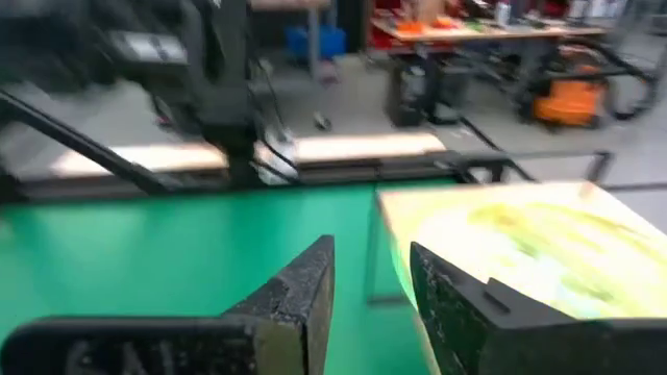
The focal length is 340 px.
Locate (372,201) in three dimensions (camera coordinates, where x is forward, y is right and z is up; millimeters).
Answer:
(512, 57, -20)

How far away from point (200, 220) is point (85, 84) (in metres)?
0.294

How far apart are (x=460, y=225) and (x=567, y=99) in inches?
112.99

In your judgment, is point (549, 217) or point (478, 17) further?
point (478, 17)

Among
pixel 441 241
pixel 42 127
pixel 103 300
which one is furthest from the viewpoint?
pixel 42 127

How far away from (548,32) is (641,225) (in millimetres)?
2986

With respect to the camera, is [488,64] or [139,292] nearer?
[139,292]

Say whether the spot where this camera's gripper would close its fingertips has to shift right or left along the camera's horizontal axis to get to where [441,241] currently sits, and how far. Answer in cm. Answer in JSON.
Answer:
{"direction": "right", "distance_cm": 6.2}

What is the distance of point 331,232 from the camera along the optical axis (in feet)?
1.491

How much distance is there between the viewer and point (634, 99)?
2.679m

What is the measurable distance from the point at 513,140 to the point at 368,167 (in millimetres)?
2247

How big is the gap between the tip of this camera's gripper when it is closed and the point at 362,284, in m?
0.287

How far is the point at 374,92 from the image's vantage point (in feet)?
10.774

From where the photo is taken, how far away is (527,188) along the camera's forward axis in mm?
285

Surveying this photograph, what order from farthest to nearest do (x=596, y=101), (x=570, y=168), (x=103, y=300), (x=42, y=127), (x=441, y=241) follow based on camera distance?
(x=596, y=101) > (x=570, y=168) > (x=42, y=127) > (x=103, y=300) > (x=441, y=241)

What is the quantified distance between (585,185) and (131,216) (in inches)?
21.67

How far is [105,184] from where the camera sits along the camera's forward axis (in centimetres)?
53.5

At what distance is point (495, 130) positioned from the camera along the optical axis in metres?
2.552

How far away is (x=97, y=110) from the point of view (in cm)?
299.9

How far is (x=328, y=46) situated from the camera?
351.4cm

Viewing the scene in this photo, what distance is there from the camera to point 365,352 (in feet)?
1.032

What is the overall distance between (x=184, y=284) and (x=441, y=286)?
0.372 meters

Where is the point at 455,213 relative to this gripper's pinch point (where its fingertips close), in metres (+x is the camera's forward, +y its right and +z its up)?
(0.145, 0.081, 0.000)

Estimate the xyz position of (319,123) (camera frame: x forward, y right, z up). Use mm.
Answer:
(2634, -120, 507)

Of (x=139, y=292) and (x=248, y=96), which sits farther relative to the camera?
(x=248, y=96)

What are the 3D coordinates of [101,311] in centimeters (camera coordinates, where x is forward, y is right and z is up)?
(35.2, -24.6, -13.0)

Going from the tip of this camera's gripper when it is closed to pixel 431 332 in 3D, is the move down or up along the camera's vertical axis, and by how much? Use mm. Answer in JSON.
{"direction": "down", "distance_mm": 18}
